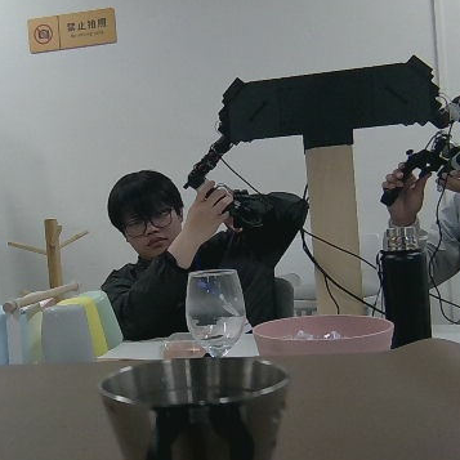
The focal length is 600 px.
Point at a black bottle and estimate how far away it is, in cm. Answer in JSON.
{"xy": [405, 278], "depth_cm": 96.5}
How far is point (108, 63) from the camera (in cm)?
263.6
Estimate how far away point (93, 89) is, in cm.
265.4
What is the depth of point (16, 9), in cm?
268.7
